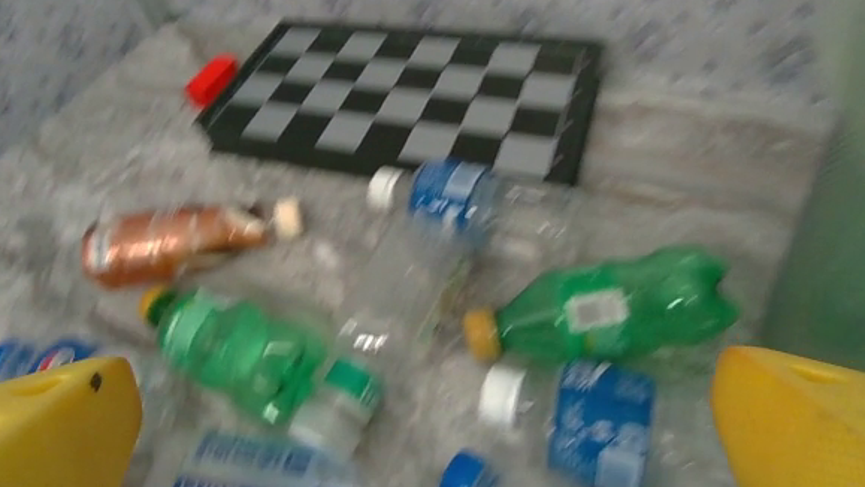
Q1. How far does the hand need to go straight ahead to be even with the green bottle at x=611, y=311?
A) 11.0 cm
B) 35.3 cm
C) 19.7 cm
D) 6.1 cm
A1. C

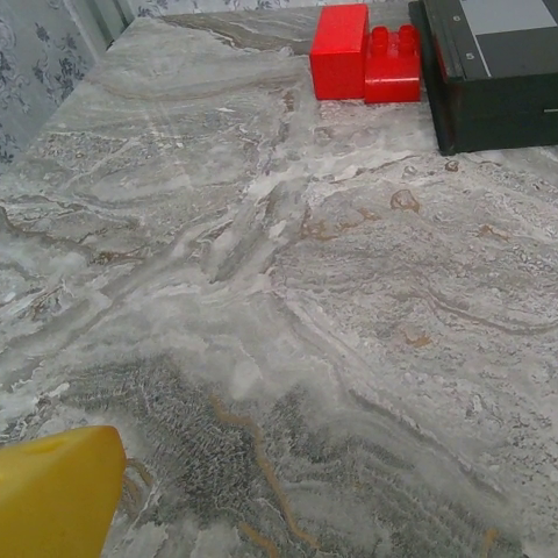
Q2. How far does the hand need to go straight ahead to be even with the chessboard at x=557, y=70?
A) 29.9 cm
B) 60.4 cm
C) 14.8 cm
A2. C

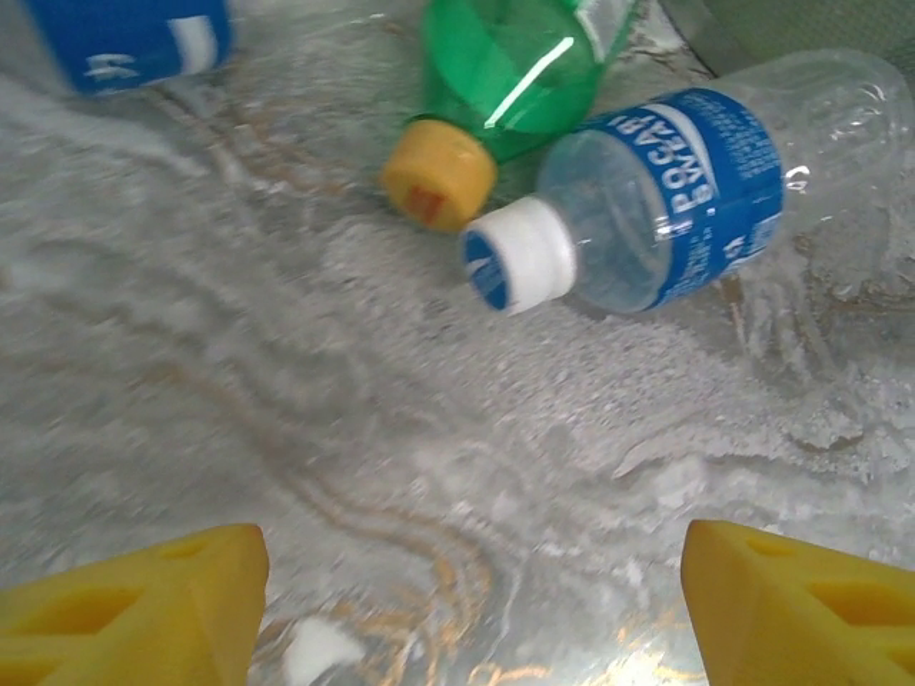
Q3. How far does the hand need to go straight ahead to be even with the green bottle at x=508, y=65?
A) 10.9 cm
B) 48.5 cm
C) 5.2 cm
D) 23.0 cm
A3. A

